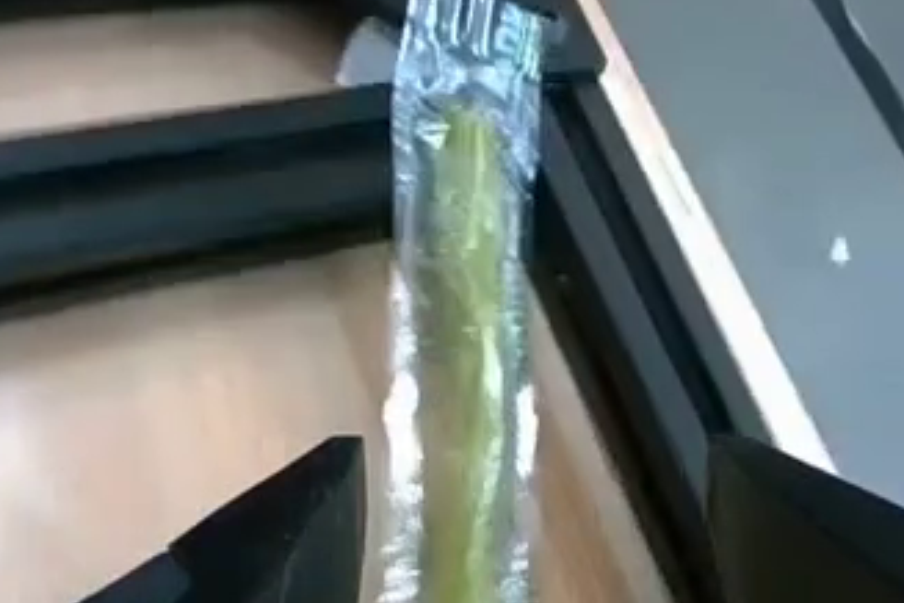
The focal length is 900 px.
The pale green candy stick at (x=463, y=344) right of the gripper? No
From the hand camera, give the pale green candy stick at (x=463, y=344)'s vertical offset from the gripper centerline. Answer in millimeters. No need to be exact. Jog 6 millimeters up.
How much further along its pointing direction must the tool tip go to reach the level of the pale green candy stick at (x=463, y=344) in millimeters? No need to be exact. Approximately 31 millimeters.
